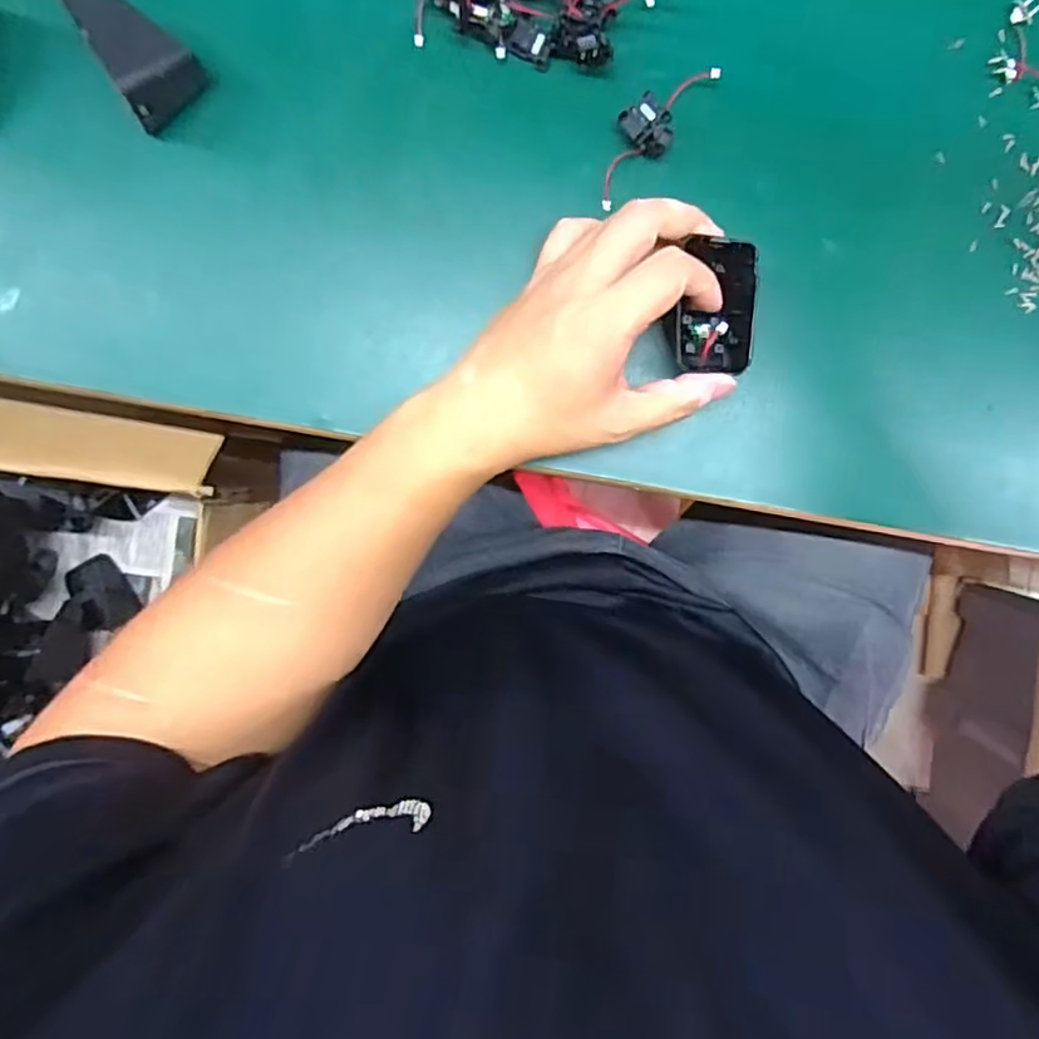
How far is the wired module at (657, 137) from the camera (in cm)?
40.4
